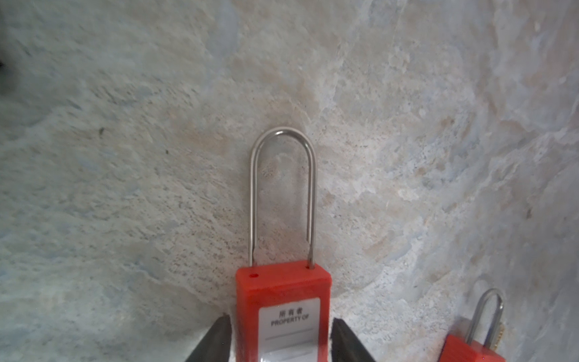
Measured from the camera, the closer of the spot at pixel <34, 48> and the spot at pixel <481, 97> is the spot at pixel <34, 48>.
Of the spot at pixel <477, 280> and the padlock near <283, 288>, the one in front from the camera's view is the padlock near <283, 288>.
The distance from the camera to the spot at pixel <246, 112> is 9.7 centimeters.
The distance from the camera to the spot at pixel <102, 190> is 7.8 centimeters.
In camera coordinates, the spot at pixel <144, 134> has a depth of 8.3 centimeters.
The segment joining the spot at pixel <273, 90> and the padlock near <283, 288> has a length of 7.9 centimeters.
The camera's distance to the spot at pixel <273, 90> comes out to 10.1 centimeters.
